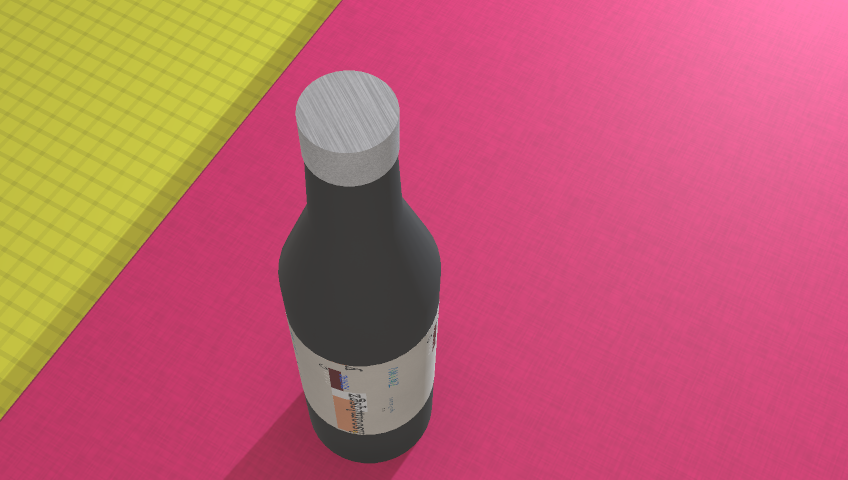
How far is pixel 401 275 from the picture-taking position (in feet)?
1.13

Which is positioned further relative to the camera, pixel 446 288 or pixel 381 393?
pixel 446 288

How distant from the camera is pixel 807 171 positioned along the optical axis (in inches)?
22.21

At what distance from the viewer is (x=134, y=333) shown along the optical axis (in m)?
0.51

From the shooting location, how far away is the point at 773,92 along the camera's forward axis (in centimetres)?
59.2

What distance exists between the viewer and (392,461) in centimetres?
47.6

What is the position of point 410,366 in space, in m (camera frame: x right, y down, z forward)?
(-0.005, 0.049, 0.393)

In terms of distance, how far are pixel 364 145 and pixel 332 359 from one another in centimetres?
11.6

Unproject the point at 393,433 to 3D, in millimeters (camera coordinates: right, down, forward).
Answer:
(-14, 86, 447)

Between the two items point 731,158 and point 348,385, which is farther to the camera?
point 731,158

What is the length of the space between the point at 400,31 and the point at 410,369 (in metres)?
0.28

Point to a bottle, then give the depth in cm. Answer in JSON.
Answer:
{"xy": [360, 275], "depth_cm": 33.6}

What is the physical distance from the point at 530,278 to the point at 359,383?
163 mm

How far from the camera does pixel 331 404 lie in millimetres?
418

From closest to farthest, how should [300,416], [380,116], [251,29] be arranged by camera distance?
[380,116] < [300,416] < [251,29]

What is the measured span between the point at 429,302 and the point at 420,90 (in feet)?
0.82

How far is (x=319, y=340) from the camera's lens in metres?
0.36

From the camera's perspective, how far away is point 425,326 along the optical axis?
0.38 m
